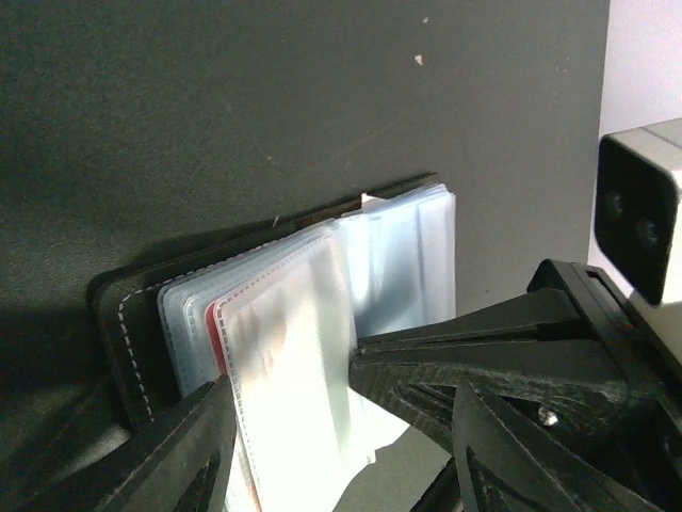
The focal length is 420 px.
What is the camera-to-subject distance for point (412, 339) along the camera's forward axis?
141 mm

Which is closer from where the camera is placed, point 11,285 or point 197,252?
point 11,285

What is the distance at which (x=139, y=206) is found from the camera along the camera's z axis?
0.092m

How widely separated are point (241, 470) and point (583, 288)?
0.133 meters

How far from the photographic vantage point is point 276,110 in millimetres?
120

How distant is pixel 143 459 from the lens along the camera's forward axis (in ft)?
0.193

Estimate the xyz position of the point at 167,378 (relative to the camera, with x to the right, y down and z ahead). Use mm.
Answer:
(-43, 29, 102)

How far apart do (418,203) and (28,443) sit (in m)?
0.137

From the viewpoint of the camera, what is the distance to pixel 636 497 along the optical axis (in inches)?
1.99

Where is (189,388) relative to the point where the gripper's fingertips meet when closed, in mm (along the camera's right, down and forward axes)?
(-37, -2, 4)

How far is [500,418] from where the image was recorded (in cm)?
7.2

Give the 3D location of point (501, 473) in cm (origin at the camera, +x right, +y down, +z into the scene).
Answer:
(2.7, 3.6, 6.9)

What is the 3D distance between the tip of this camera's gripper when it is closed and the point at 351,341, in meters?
0.047

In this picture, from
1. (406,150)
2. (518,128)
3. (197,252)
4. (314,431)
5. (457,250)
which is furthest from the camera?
(518,128)

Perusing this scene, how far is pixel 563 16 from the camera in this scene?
13.90 inches

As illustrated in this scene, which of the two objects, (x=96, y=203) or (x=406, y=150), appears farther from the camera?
(x=406, y=150)

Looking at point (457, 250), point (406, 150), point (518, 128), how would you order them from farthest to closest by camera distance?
point (518, 128) → point (457, 250) → point (406, 150)

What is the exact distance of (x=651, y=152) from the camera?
0.107 metres

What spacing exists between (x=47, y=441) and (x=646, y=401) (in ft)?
0.481

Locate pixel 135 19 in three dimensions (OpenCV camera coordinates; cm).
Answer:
(-4.3, -5.0, 8.7)

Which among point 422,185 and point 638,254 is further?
point 422,185

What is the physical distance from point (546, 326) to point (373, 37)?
0.119 metres

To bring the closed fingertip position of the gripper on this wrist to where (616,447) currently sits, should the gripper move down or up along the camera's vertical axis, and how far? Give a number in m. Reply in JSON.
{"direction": "down", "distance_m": 0.022}

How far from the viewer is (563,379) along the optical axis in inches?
4.61

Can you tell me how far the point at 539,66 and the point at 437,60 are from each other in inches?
6.79

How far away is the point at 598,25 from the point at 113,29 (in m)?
0.559

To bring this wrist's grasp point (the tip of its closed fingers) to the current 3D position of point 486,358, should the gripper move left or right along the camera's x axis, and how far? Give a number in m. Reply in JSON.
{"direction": "right", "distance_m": 0.043}
